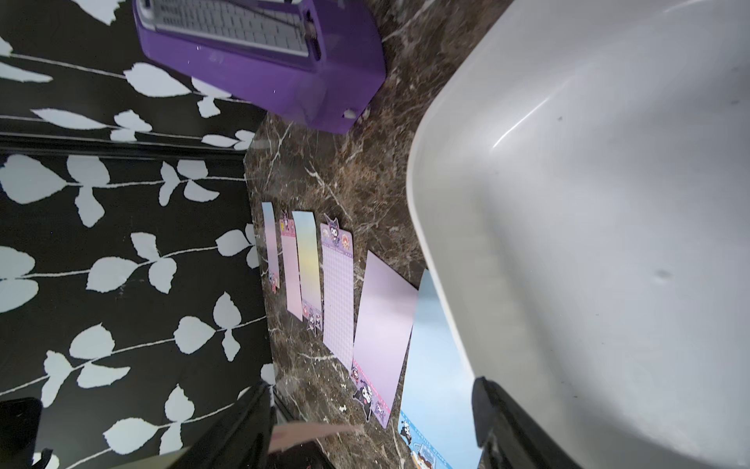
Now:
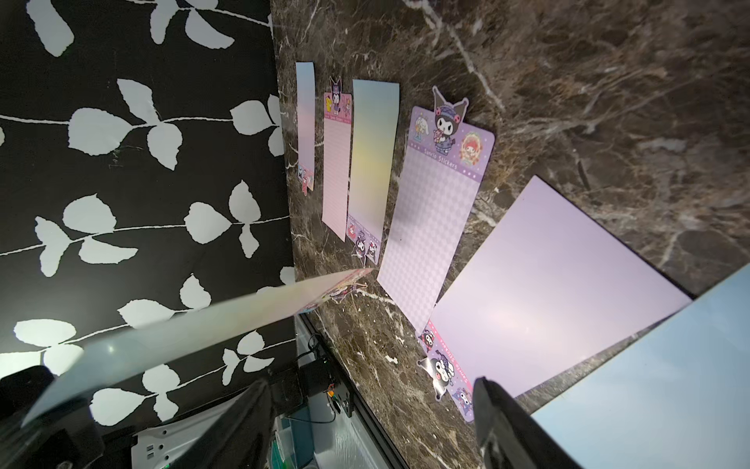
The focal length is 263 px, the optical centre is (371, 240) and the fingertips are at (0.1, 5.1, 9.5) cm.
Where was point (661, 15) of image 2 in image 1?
[382, 181]
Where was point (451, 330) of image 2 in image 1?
[364, 359]
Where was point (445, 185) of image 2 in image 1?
[341, 263]
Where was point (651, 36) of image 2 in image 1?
[380, 190]
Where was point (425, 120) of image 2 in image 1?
[326, 230]
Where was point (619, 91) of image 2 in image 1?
[379, 209]
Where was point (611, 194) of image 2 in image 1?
[390, 252]
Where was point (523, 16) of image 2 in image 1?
[348, 181]
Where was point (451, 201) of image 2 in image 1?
[345, 272]
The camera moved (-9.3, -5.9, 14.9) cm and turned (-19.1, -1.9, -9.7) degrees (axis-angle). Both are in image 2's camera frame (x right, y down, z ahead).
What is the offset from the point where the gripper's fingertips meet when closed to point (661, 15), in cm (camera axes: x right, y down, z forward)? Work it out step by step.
In image 1: (382, 181)
Lens distortion: small
With the camera's turn undone = (382, 181) rotated by (19.1, 1.9, 9.7) degrees = (412, 82)
Shift in x = 412 - 661 = -249 px
Pixels from centre = 412 - 371 = 41 px
Depth = (focal length × move right - pixels from centre × move ahead) / shift = (263 × (-9.3) - 41 × 14.9) / (-249) = (-2445.9 - 610.9) / (-249) = -3056.8 / (-249) = 12.3 cm
Right of the camera ≈ 13.6 cm
Down from the camera ≈ -9.8 cm
From the fingertips = (right, down, depth) - fingertips = (13.6, -9.8, 12.3) - (0.1, 5.1, 9.5) = (13.5, -14.9, 2.8) cm
Would the fingertips close on that exact spot? no
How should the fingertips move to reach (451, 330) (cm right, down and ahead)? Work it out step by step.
In image 1: (364, 359)
Lens distortion: small
With the camera's turn undone = (364, 359) rotated by (19.1, 1.9, 9.7) degrees = (362, 263)
Shift in x = 362 - 451 = -89 px
Pixels from centre = 362 - 371 = -9 px
Depth = (focal length × move right - pixels from centre × move ahead) / shift = (263 × (-9.3) - (-9) × 14.9) / (-89) = (-2445.9 - (-134.1)) / (-89) = -2311.8 / (-89) = 26.0 cm
Right of the camera ≈ 8.0 cm
Down from the camera ≈ 8.3 cm
From the fingertips = (right, down, depth) - fingertips = (8.0, 8.3, 26.0) - (0.1, 5.1, 9.5) = (7.9, 3.2, 16.5) cm
Would the fingertips close on that exact spot? no
